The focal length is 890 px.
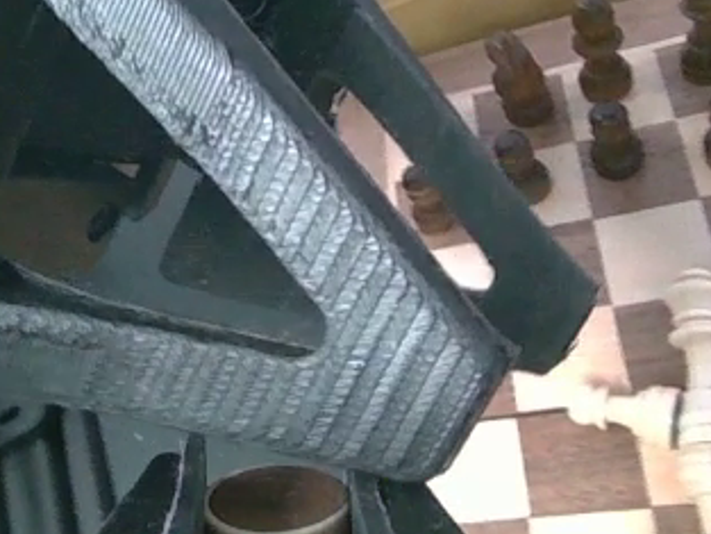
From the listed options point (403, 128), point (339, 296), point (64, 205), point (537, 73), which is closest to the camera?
point (339, 296)

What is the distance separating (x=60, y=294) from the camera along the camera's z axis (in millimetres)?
96

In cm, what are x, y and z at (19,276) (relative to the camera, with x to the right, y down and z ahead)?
(-4.0, 0.1, 10.1)

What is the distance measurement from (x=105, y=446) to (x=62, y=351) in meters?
0.263

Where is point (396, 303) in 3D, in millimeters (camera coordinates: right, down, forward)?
(3, 3, 82)

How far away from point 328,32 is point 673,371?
6.01 inches

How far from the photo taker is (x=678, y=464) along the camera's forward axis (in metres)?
0.243

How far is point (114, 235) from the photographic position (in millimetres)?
135

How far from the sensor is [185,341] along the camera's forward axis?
8.8cm

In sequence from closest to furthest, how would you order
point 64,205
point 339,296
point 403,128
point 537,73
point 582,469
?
point 339,296, point 64,205, point 403,128, point 582,469, point 537,73

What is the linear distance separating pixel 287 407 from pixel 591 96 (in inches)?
9.49

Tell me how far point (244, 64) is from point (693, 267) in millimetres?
214

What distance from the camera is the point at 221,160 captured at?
8.2 cm

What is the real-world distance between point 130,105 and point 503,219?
5.9cm

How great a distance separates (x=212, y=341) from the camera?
0.289 ft

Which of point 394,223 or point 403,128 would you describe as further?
point 403,128

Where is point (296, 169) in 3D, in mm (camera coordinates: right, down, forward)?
(-6, -9, 81)

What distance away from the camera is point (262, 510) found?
95mm

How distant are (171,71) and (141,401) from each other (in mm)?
33

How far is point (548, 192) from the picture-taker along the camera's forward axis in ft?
0.959

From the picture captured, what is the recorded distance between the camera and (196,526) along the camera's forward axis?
0.266 feet

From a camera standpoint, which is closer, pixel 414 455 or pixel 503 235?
pixel 414 455

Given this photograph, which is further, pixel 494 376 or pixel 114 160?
pixel 114 160
